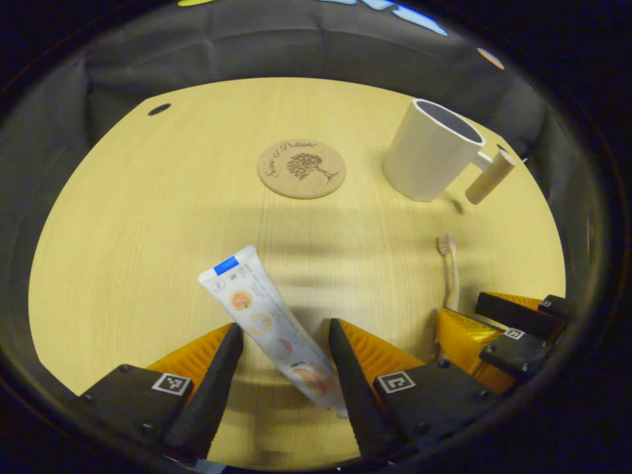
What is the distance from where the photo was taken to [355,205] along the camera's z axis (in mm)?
253

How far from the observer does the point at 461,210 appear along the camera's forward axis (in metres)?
0.281

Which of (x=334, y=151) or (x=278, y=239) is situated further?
(x=334, y=151)

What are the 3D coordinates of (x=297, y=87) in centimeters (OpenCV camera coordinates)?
(-2.8, -44.0, 40.8)

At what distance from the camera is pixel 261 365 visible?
0.520 ft

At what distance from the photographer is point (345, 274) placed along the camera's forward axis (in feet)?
0.700

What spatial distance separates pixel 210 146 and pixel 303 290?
0.282 m

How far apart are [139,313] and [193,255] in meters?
0.107

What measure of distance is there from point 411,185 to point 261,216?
0.199 m

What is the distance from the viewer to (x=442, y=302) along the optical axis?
212 millimetres

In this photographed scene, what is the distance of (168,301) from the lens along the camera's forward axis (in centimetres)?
17.1

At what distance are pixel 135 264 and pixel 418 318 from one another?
0.340m

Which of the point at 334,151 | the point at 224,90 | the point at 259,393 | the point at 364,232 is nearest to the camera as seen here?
the point at 259,393

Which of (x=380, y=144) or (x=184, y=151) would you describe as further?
(x=380, y=144)

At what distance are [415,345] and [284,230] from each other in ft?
0.696

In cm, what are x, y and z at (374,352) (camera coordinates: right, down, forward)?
(4.1, 8.2, 11.1)

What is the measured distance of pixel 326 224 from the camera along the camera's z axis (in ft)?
0.776

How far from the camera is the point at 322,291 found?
202mm

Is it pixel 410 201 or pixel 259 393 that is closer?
pixel 259 393

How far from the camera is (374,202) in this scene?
25.9 cm

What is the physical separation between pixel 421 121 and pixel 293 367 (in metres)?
0.289

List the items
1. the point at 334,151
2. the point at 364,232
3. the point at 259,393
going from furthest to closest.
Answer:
the point at 334,151
the point at 364,232
the point at 259,393

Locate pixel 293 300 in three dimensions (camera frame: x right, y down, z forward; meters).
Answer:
(-0.021, 0.071, 0.195)
